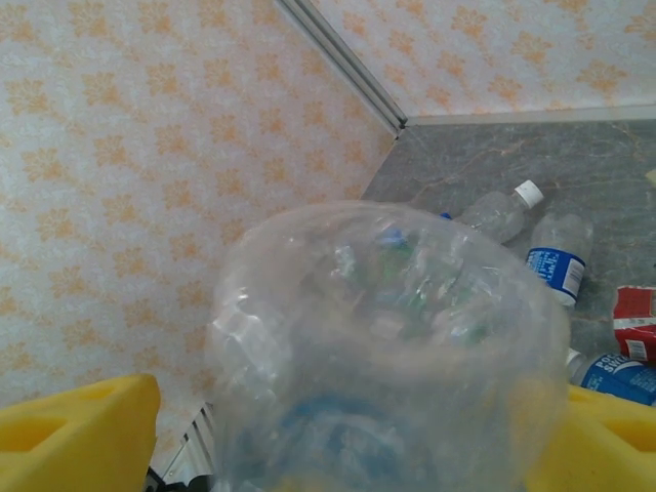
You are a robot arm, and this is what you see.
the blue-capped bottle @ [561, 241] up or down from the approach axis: down
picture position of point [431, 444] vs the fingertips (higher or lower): lower
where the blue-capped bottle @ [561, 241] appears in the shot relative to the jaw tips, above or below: above
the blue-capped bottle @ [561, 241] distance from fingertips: 40 centimetres
